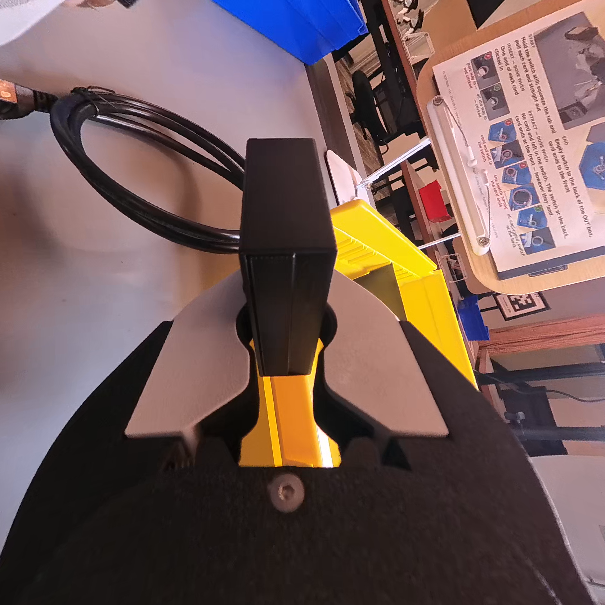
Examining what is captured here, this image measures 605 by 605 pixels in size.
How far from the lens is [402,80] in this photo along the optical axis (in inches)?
65.09

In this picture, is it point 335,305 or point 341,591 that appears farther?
point 335,305

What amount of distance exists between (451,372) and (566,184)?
0.422m

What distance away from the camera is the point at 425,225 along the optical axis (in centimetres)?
155.8

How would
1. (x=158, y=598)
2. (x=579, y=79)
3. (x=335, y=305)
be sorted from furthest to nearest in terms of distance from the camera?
1. (x=579, y=79)
2. (x=335, y=305)
3. (x=158, y=598)

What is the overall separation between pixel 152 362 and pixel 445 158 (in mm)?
427

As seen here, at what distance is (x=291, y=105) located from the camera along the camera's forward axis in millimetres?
384

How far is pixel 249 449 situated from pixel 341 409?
0.142 metres

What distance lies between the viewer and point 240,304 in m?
0.101

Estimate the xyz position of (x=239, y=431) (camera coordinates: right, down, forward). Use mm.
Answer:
(-17, 33, 77)

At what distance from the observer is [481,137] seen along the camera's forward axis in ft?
1.225

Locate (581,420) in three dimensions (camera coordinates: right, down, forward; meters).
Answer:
(2.938, 1.230, 3.327)

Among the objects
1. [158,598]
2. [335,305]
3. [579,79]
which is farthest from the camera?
[579,79]

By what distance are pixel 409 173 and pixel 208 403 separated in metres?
1.796

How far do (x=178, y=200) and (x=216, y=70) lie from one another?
16.7 centimetres

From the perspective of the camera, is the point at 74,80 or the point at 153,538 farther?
the point at 74,80

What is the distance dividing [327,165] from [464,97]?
0.190 meters

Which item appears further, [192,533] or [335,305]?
[335,305]

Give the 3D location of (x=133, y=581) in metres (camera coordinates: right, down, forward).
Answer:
(-0.024, 0.039, 0.041)

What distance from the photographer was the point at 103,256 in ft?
0.459

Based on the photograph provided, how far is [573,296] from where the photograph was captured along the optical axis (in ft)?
9.550

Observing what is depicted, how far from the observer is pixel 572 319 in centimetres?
215.5

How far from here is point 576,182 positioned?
35.6 centimetres
